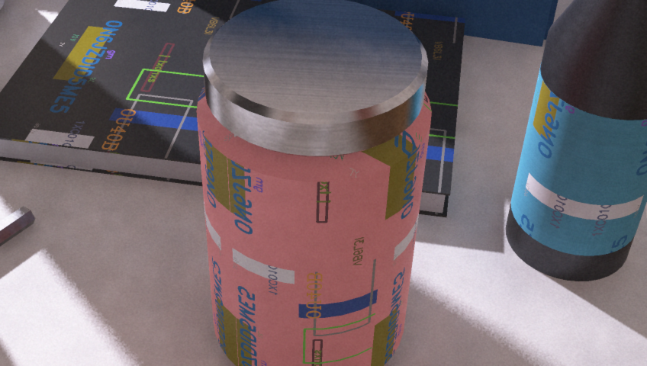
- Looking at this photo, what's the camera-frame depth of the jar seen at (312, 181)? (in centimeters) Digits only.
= 25.6
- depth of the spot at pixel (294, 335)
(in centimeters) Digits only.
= 30.0
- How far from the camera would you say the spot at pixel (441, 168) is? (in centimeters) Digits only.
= 40.2
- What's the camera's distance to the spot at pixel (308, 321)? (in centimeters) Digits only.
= 29.5
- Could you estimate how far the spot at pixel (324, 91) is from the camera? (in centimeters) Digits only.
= 25.4
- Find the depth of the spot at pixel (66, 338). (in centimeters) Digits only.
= 34.3
